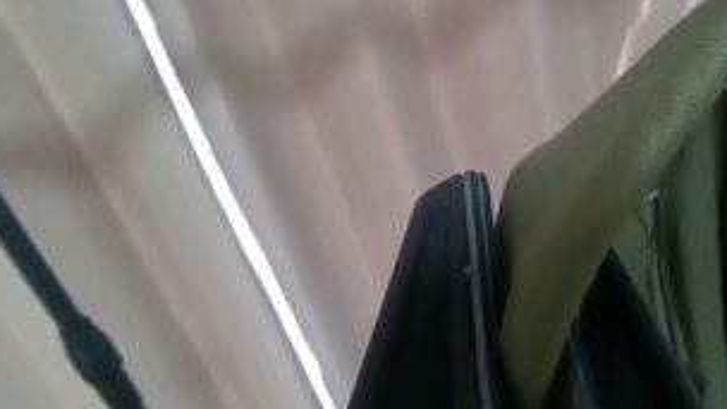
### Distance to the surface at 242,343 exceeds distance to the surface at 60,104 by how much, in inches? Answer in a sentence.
The range offset of the surface at 242,343 beyond the surface at 60,104 is 6.8 in.

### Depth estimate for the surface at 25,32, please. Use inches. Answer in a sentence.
The camera sees the surface at 25,32 at a depth of 26.6 in.

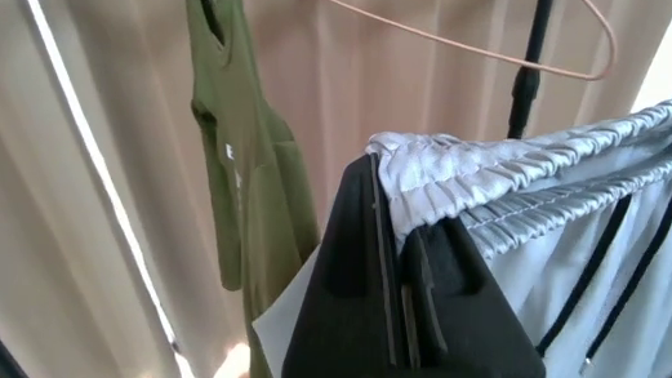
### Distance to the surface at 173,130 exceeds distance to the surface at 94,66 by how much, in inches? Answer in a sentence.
The range offset of the surface at 173,130 beyond the surface at 94,66 is 3.9 in.

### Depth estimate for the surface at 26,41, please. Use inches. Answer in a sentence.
The camera sees the surface at 26,41 at a depth of 19.8 in.

